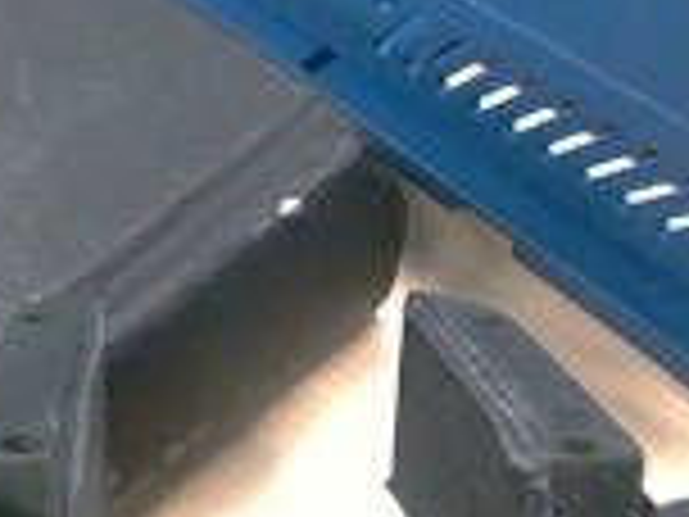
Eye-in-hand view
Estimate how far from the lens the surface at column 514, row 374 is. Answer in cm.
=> 8.6 cm
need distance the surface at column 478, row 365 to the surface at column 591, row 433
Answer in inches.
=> 0.5 in
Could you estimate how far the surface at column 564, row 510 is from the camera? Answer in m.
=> 0.075 m
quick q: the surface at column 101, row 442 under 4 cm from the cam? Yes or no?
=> No
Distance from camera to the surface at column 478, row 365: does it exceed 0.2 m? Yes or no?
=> No
